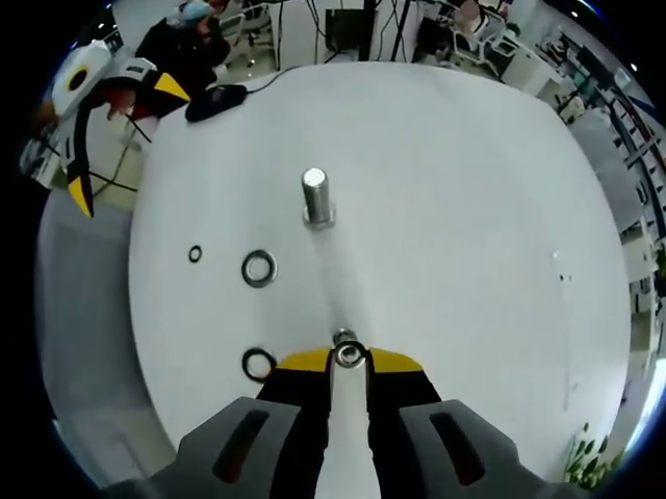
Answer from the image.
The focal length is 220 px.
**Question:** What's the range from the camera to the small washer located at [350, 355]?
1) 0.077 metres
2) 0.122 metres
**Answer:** 2) 0.122 metres

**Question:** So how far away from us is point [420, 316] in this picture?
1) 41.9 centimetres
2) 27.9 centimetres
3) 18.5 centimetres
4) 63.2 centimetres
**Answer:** 3) 18.5 centimetres

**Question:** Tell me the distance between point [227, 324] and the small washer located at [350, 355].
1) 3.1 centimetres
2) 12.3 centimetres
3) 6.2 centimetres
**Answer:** 2) 12.3 centimetres

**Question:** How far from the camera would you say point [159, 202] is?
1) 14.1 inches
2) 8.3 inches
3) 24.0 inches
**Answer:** 2) 8.3 inches

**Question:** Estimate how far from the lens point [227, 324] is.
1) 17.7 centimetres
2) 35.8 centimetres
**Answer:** 1) 17.7 centimetres

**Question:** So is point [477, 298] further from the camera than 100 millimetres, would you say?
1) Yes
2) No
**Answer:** 1) Yes

